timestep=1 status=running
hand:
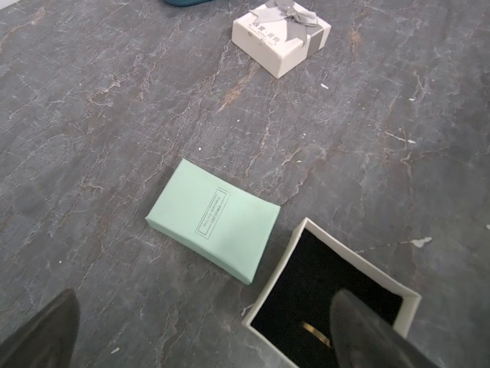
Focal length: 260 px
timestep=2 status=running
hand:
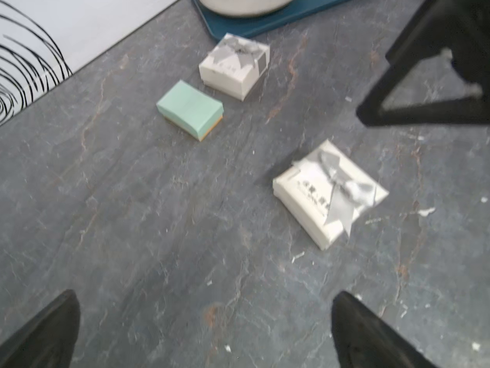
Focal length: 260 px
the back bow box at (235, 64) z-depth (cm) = 36.1
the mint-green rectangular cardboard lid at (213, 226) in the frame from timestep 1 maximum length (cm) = 7.8
